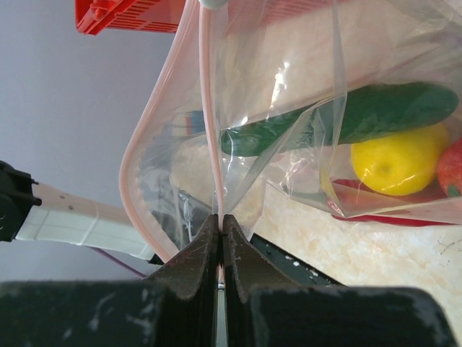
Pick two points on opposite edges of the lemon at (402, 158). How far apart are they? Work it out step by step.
Real size ≈ 5.0 cm
Edge pixels: (396, 134), (411, 193)
Size in the image = √((411 − 396)² + (193 − 134)²) = 61 px
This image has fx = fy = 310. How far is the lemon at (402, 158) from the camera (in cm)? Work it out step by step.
Distance from the camera = focal length × real size ÷ size in the image = 310 × 5.0 ÷ 61 = 25.4 cm
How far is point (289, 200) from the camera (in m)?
0.452
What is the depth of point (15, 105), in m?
0.631
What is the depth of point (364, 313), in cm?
3.2
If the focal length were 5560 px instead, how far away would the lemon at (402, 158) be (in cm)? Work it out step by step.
Distance from the camera = focal length × real size ÷ size in the image = 5560 × 5.0 ÷ 61 = 455.7 cm
